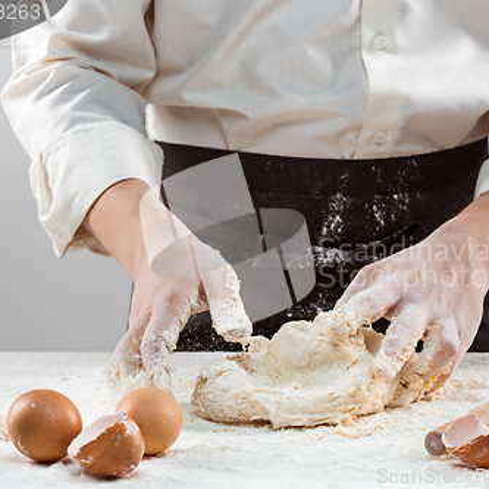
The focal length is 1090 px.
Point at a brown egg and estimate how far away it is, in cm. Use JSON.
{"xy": [43, 425], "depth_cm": 70.2}
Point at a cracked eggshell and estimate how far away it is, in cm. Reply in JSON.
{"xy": [109, 447], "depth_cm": 68.0}
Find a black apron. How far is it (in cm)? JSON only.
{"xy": [351, 223], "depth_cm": 100.2}
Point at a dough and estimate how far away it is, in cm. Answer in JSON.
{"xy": [303, 379], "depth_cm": 84.3}
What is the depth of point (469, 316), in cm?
86.3
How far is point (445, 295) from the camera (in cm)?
85.2
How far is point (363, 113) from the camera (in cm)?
96.9
